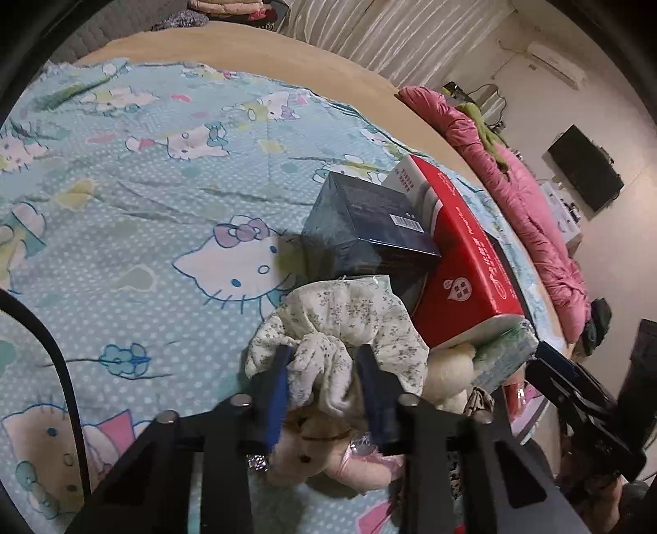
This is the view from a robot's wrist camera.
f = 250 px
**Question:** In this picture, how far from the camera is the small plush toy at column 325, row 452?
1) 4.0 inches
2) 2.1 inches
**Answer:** 1

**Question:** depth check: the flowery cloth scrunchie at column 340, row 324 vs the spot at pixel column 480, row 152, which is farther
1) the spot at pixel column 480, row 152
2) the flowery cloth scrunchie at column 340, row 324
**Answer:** 1

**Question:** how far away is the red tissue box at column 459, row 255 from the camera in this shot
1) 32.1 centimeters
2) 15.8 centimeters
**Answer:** 2

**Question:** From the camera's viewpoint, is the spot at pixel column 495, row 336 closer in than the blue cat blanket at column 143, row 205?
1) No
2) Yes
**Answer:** 1

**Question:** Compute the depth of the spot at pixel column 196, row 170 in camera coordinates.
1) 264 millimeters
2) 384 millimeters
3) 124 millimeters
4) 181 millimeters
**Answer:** 4

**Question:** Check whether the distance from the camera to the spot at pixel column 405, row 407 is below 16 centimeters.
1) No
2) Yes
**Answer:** 2

